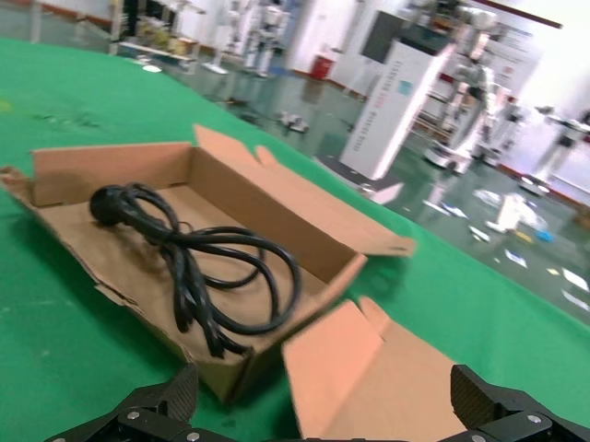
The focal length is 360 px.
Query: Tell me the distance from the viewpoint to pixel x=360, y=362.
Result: 0.26 m
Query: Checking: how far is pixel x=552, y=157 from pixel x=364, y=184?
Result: 4.92 m
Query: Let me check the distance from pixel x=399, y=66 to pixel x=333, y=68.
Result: 4.62 m
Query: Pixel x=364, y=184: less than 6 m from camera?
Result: yes
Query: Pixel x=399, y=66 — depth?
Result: 2.23 m
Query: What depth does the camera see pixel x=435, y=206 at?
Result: 3.55 m
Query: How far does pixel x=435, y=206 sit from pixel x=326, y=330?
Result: 3.57 m
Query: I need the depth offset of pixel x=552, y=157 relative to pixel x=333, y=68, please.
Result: -0.86 m
